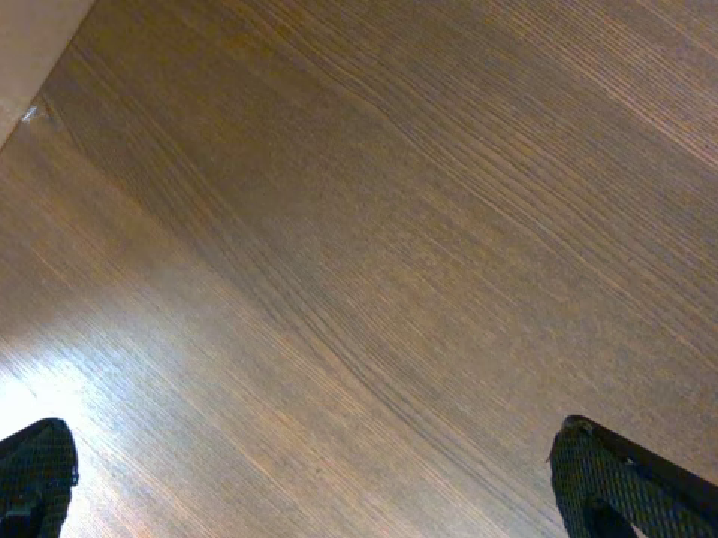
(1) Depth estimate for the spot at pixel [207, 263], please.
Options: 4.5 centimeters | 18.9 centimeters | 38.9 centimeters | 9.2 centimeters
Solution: 38.9 centimeters
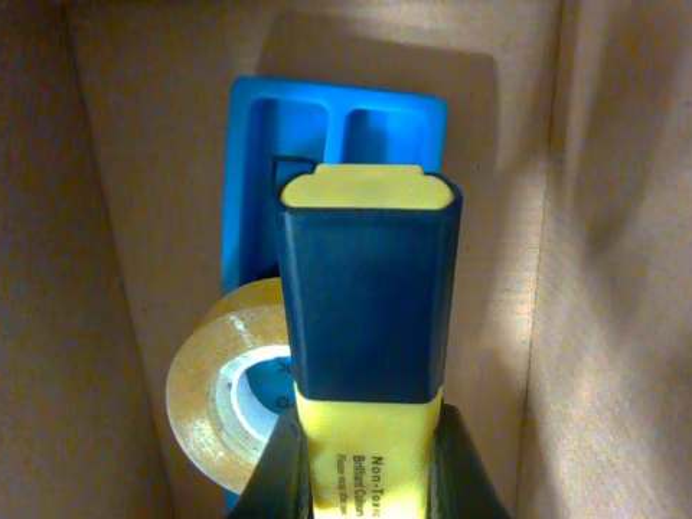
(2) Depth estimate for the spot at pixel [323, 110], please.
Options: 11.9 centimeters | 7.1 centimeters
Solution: 11.9 centimeters
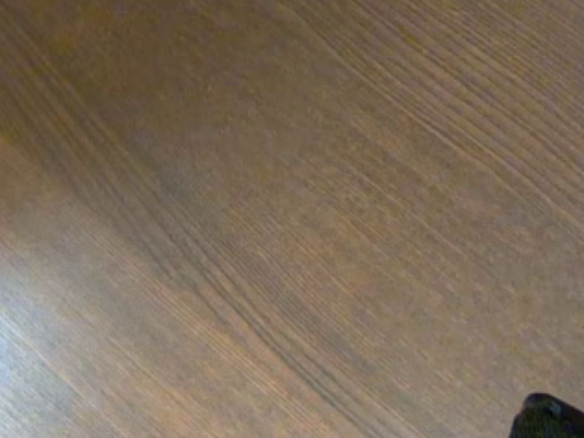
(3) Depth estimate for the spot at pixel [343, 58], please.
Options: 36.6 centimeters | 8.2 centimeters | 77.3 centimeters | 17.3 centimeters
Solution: 36.6 centimeters
